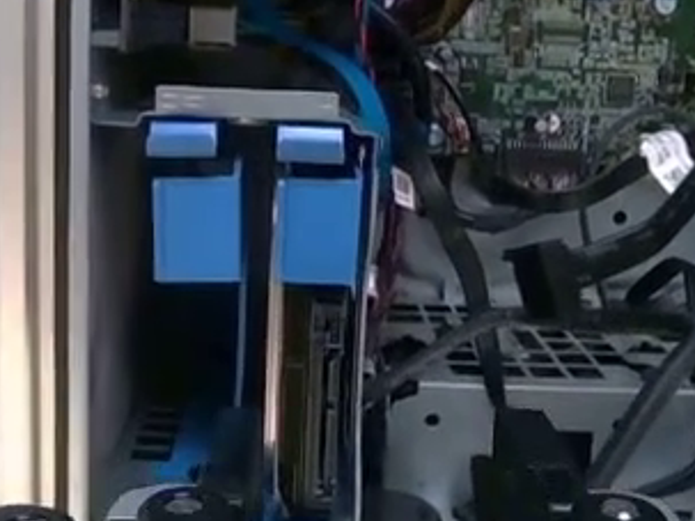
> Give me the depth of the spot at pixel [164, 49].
24.4 centimeters
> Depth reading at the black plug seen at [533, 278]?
17.3 centimeters
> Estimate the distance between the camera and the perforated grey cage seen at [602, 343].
33.8 centimeters
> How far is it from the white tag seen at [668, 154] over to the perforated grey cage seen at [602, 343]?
10.4 centimeters
